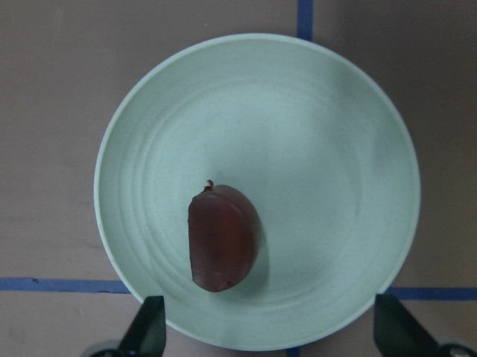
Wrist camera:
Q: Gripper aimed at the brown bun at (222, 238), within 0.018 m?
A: no
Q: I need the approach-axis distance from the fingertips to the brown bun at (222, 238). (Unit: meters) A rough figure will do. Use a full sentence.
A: Along where the gripper points, the separation between its tips and the brown bun at (222, 238) is 0.04 m.
